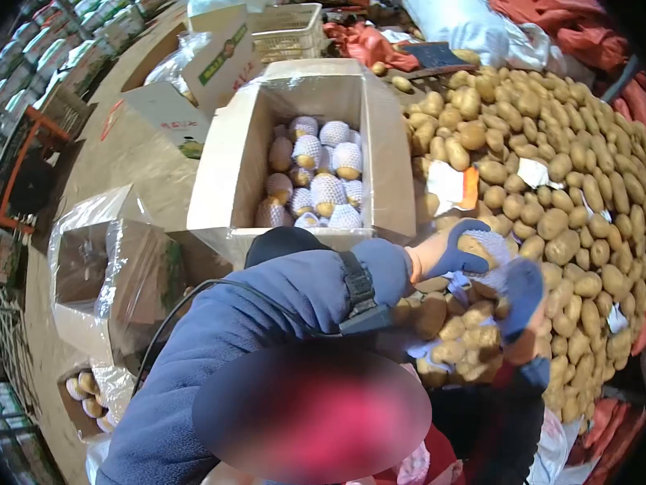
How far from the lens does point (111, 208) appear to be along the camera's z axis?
524 mm

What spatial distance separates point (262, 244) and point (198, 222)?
0.216m

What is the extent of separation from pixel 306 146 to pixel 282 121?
5.44 inches

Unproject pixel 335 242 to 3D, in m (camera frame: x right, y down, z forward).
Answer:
(0.025, 0.000, 0.486)

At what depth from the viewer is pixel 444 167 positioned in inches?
27.52

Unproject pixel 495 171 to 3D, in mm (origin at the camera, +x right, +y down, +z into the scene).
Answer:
(547, -225, 620)

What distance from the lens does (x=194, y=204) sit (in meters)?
0.524

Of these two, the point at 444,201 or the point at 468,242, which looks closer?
the point at 468,242

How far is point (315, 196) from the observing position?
2.139 feet

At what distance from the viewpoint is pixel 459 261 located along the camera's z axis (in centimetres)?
31.2

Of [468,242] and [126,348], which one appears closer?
[468,242]

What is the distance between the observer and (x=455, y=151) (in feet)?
2.165

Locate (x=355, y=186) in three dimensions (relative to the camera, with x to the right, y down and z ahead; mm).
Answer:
(90, -155, 676)

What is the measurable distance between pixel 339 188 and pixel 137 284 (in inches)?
24.18

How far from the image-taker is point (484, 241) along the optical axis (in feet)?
1.025

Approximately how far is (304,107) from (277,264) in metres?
0.566

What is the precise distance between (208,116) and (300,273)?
0.655m

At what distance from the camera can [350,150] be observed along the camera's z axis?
659mm

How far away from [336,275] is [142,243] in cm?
58.0

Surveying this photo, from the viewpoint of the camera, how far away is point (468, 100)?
69.3cm
